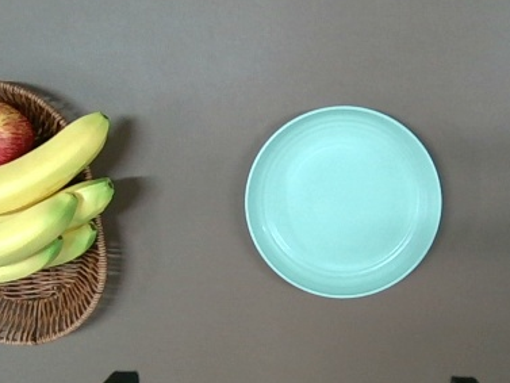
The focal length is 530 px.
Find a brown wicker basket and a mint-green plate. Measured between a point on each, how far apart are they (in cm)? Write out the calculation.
Brown wicker basket: pixel (37, 309), depth ≈ 57.6 cm
Mint-green plate: pixel (344, 191), depth ≈ 55.0 cm
Gap across the image ≈ 36.3 cm
Depth gap = 57.6 - 55.0 = 2.6 cm
Total distance = √(gap across the image² + depth gap²) = √(36.3² + 2.6²) = 36.4 cm
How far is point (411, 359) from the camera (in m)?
0.595
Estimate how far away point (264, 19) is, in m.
0.519
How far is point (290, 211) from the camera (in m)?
0.556
